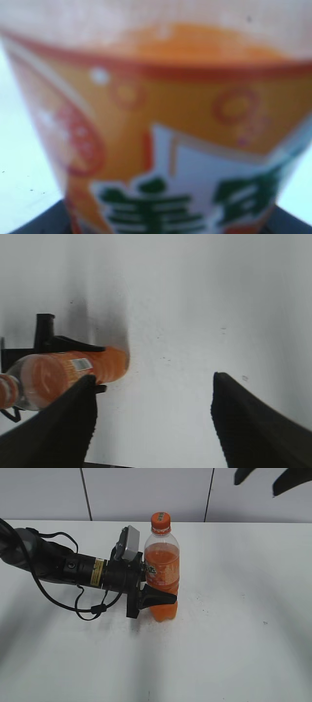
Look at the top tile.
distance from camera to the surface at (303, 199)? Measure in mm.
186 millimeters.
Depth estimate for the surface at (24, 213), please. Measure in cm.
18.0 centimeters.
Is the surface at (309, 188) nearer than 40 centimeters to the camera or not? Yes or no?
Yes.
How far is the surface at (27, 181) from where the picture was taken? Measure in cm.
20.3 centimeters.
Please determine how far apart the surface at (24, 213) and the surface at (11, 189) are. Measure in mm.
29 millimeters.
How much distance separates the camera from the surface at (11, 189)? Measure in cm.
19.7 centimeters.
